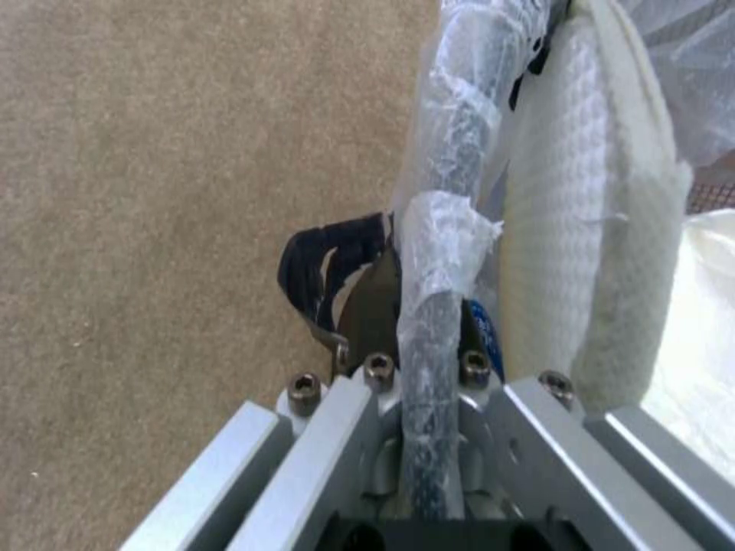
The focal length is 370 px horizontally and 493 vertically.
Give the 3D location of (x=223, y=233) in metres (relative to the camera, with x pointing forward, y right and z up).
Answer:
(0.376, -0.142, 0.033)

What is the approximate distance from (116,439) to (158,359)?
0.182ft

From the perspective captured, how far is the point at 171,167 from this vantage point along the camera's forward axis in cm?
37.7

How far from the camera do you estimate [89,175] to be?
0.35m

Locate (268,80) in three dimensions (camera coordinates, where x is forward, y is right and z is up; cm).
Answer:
(44.3, -11.6, 17.6)

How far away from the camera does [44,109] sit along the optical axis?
0.35 metres

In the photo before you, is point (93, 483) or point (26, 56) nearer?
point (93, 483)

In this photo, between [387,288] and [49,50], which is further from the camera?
[49,50]

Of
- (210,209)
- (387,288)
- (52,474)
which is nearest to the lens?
(387,288)

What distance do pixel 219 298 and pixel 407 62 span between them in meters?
0.36

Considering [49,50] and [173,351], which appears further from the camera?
[49,50]

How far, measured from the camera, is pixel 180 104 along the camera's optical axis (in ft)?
1.31

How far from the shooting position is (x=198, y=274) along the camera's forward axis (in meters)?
0.36

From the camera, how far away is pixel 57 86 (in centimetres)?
36.3

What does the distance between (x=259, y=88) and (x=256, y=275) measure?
17.6 cm

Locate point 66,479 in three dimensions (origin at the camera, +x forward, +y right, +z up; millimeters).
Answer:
(283, -229, -116)

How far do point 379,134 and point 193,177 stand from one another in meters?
0.22

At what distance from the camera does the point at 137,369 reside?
1.046ft

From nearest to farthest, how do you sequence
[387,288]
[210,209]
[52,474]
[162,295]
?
[387,288] → [52,474] → [162,295] → [210,209]

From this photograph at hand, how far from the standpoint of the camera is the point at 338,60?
1.599 ft

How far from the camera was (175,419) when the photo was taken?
31.8cm

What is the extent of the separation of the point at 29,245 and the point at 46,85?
128 millimetres

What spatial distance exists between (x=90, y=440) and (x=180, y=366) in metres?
0.07
